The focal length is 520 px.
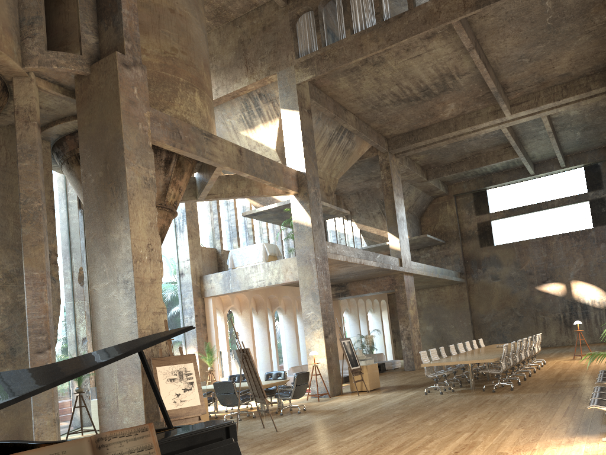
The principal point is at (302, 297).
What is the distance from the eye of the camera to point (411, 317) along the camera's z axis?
2069 centimetres

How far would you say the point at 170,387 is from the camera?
305 inches

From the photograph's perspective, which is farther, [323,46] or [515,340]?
[515,340]

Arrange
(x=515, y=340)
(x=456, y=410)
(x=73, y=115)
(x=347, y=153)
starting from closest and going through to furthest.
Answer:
(x=456, y=410) < (x=73, y=115) < (x=347, y=153) < (x=515, y=340)

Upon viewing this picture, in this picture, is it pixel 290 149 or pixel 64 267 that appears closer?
pixel 290 149

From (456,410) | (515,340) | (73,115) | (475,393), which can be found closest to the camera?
(456,410)

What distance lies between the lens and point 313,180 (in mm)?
14781

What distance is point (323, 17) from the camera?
14697 millimetres

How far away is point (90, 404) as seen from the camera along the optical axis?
1325 centimetres

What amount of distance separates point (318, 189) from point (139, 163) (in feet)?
24.0

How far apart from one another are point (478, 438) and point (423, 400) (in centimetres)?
433

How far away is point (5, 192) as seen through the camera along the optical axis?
10105 mm

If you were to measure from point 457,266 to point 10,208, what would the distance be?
76.4ft

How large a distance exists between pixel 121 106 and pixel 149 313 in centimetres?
332

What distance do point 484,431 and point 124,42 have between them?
829 centimetres

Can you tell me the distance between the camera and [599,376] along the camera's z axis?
892cm

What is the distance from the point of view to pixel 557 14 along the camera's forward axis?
13.7m

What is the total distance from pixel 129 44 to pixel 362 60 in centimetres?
820

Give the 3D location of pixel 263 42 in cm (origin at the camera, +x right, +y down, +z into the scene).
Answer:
(-116, -751, 1533)

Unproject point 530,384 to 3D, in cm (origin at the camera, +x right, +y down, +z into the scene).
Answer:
(535, 203, 1223)

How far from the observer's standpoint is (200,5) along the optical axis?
40.1 ft

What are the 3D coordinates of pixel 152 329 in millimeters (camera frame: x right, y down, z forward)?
(-2373, 500, 8196)
